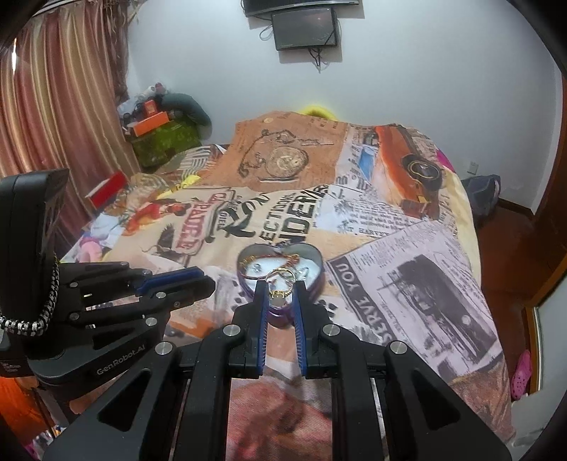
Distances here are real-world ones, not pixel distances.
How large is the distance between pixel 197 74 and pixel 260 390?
75.67 inches

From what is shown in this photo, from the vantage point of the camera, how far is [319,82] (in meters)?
1.142

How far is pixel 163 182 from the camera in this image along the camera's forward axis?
955mm

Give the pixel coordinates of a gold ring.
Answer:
(277, 295)

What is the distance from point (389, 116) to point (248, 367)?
1517mm

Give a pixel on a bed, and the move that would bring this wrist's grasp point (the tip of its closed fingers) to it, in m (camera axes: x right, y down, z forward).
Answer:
[408,248], offset (0.187, -0.016, 0.143)

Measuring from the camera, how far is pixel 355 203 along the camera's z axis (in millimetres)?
355

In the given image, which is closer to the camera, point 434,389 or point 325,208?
point 434,389

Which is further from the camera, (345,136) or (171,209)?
(345,136)

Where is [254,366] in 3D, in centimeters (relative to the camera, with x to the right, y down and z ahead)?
(-0.8, 4.5, 6.5)

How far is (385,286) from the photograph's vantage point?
0.775ft

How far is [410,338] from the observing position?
17.3 cm

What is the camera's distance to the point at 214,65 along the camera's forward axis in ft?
4.038

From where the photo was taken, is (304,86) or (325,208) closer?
(325,208)

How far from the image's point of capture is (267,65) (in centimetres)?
115.2

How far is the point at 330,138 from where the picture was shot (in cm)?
65.8

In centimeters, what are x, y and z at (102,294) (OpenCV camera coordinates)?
(-11.9, 4.1, 11.1)

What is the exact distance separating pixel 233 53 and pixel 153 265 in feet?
5.172

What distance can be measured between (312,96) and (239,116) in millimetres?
585
